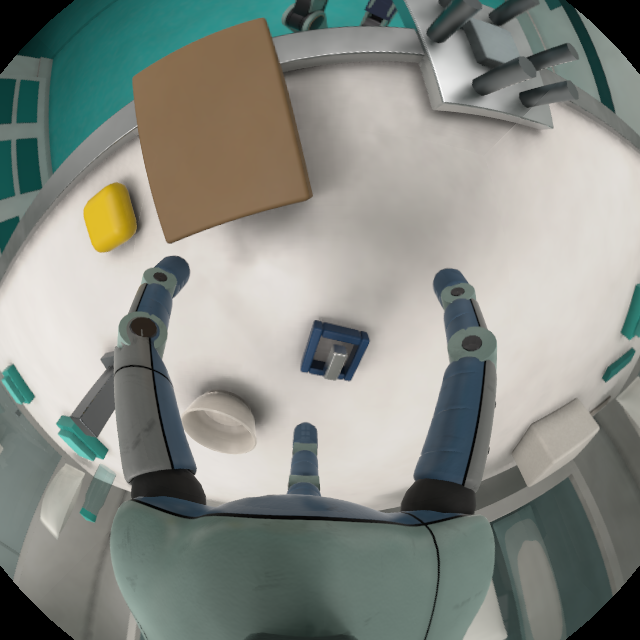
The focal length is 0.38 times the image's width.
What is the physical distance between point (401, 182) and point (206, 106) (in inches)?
5.53

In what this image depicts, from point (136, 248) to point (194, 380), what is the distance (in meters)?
0.155

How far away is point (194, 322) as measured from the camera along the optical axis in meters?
0.208

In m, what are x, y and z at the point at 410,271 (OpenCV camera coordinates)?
(0.074, -0.040, 0.187)

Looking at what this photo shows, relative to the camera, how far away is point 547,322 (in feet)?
0.707

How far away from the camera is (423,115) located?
4.88 inches

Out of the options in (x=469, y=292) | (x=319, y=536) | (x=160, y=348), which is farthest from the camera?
(x=469, y=292)

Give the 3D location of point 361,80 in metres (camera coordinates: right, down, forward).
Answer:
(0.030, -0.172, 0.112)

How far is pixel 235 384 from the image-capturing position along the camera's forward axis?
0.810ft

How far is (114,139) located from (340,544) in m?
0.256

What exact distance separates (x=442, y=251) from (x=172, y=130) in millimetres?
198

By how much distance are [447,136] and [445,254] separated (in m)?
0.099

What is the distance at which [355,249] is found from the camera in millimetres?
179

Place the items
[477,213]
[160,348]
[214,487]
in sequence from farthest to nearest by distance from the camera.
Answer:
[214,487] → [477,213] → [160,348]

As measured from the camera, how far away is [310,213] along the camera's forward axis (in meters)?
0.165

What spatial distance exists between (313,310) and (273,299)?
35 mm

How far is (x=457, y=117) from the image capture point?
0.397ft

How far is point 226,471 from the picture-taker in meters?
0.363

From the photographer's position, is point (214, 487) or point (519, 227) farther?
point (214, 487)

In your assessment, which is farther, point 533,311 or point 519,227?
point 533,311

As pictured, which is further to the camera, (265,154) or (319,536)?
(265,154)

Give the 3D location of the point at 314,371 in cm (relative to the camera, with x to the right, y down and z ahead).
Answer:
(-0.5, 4.7, 21.8)

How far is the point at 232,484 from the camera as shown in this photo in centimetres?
39.6
